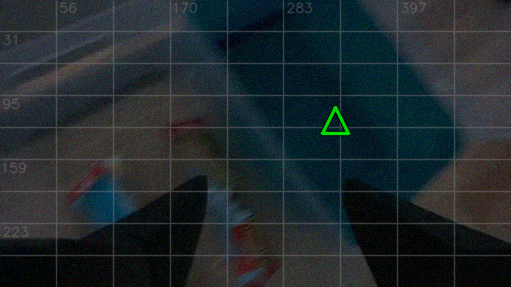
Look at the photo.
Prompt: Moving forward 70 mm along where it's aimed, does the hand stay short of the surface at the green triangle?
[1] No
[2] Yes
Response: 2

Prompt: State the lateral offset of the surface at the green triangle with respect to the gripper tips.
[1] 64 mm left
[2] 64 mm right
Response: 2

